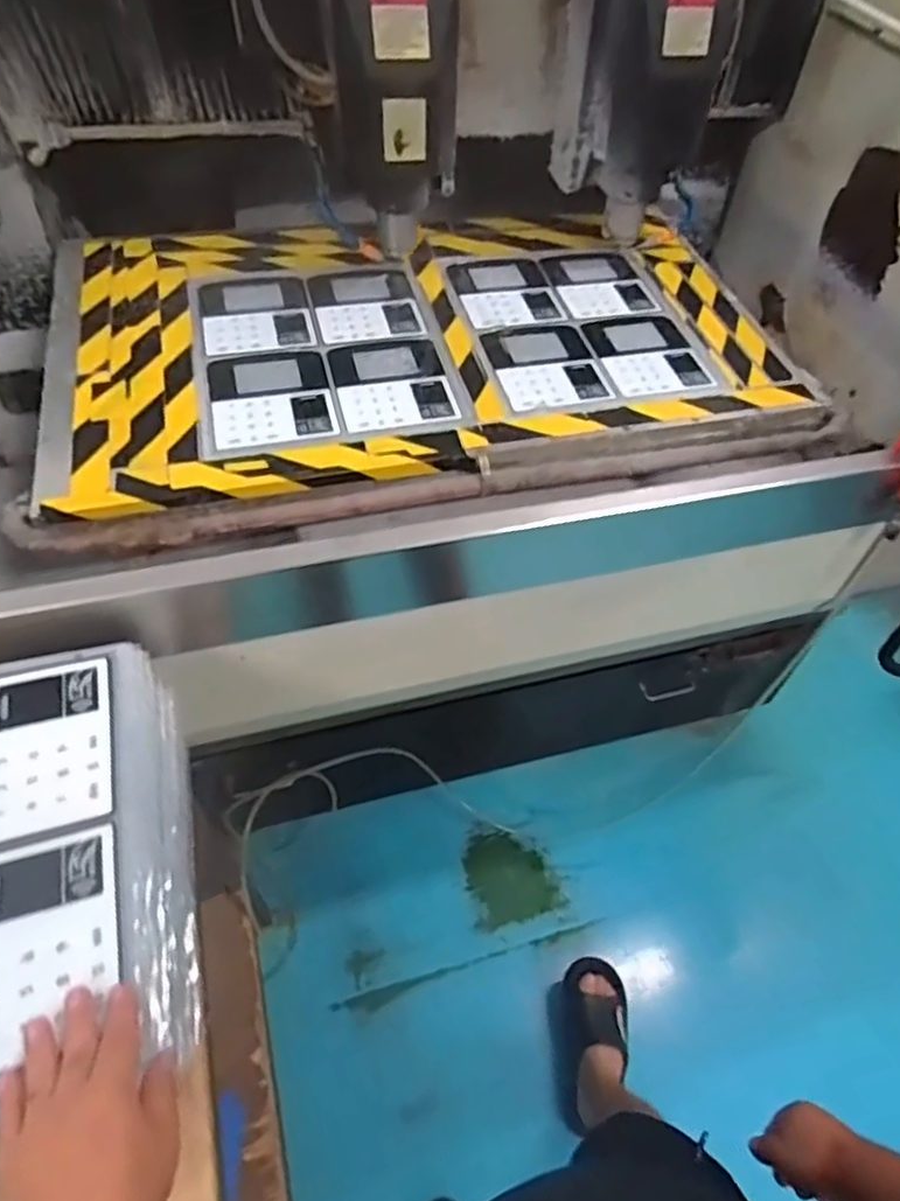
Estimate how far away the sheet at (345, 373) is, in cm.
97.5
